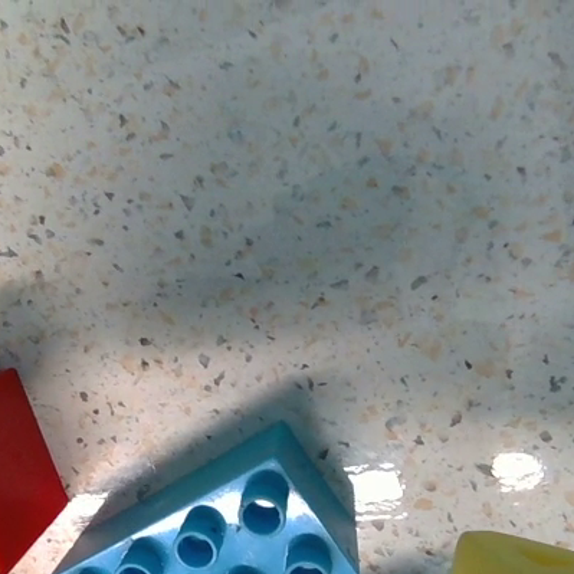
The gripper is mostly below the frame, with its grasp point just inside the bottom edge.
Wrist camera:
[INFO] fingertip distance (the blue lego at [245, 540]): 24 mm
